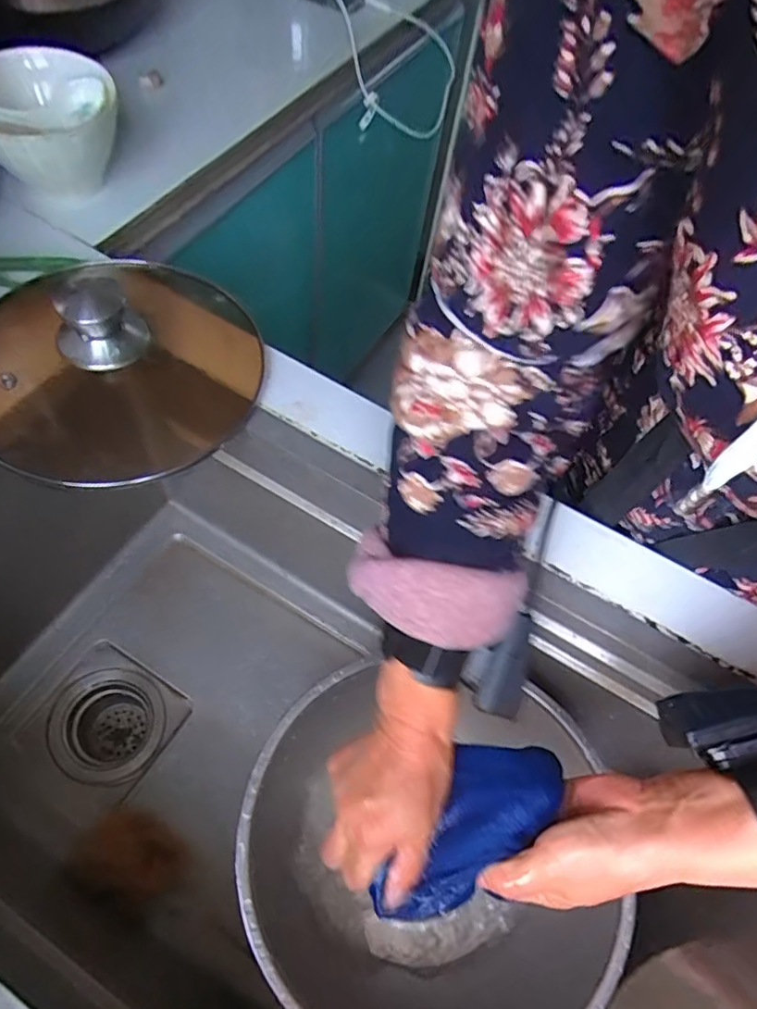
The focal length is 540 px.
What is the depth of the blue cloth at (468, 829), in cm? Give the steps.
Opposite edges: (530, 746), (420, 921)
True size: about 13.3 cm
Apparent size = sqrt((530 - 420)^2 + (921 - 746)^2) = 207 px
Distance from the camera = focal length * true size / apparent size = 540 * 13.3 / 207 = 34.7 cm
